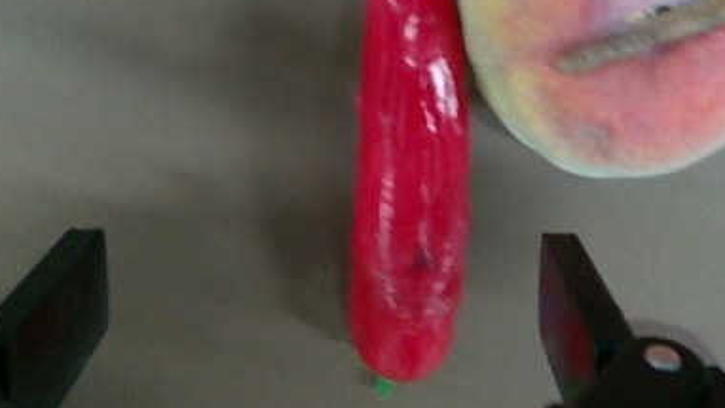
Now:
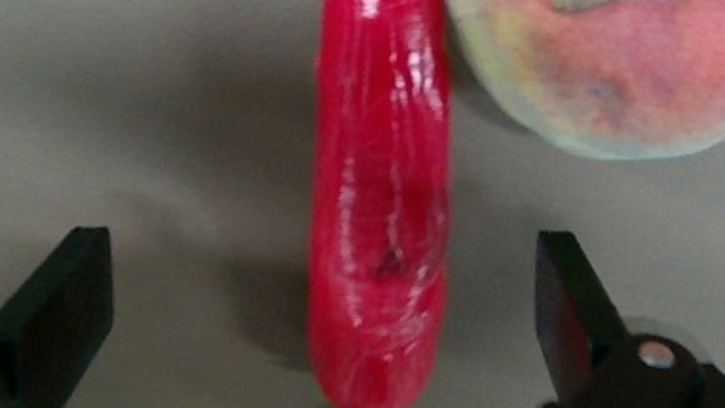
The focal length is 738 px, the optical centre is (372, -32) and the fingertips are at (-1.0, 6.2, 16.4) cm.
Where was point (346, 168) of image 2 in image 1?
[384, 189]
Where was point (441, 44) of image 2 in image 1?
[462, 86]
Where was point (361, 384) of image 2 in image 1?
[396, 355]
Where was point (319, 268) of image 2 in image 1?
[361, 265]
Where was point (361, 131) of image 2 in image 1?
[397, 160]
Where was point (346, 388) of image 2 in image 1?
[383, 358]
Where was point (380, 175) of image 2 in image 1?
[413, 194]
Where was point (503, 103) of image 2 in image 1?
[515, 133]
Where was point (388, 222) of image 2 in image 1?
[419, 230]
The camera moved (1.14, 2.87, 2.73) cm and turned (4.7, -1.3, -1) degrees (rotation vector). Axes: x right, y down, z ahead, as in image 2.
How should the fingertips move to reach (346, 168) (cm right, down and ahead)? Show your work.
Match in image 1: (384, 189)
Lens distortion: small
With the camera's turn undone = (384, 189) rotated by (-4.7, 1.3, 1) degrees = (397, 257)
Disparity in y = 257 - 168 = 89 px
Pixels from centre = 257 - (-32) = 289 px
Depth = (focal length × move down - pixels from centre × move ahead) / disparity = (738 × 2.87 - 289 × 2.73) / 89 = (2118.06 - 788.97) / 89 = 1329.09 / 89 = 14.9 cm
Right of the camera = (x - centre x) × depth / focal length = (346 - 372) × 14.9 / 738 = -0.5 cm
Down from the camera = (y - centre y) × depth / focal length = (168 - (-32)) × 14.9 / 738 = 4.0 cm
From the fingertips = (right, down, depth) - fingertips = (-0.5, 4.0, 14.9) - (-1.0, 6.2, 16.4) = (0.5, -2.2, -1.5) cm
Is that point where the fingertips would close? no
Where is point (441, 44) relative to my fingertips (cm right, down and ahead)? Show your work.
Match in image 1: (462, 86)
Lens distortion: small
With the camera's turn undone = (462, 86) rotated by (-4.7, 1.3, 1) degrees = (478, 151)
Disparity in y = 151 - 44 = 107 px
Pixels from centre = 151 - (-32) = 183 px
Depth = (focal length × move down - pixels from centre × move ahead) / disparity = (738 × 2.87 - 183 × 2.73) / 107 = (2118.06 - 499.59) / 107 = 1618.47 / 107 = 15.1 cm
Right of the camera = (x - centre x) × depth / focal length = (441 - 372) × 15.1 / 738 = 1.4 cm
Down from the camera = (y - centre y) × depth / focal length = (44 - (-32)) × 15.1 / 738 = 1.6 cm
From the fingertips = (right, down, depth) - fingertips = (1.4, 1.6, 15.1) - (-1.0, 6.2, 16.4) = (2.4, -4.6, -1.3) cm
Is that point where the fingertips would close? no
